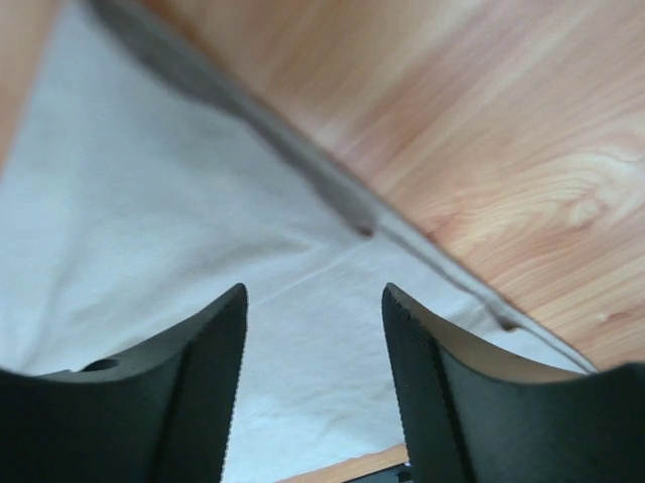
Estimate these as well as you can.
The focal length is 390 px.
closest to lens, the surface at (181, 370) or the surface at (133, 297):
surface at (181, 370)
distance from camera to the surface at (488, 446) (mm):
62
the surface at (468, 117) to the surface at (443, 324) dist (mm):
73
the surface at (443, 324) distance to camera (mm):
103
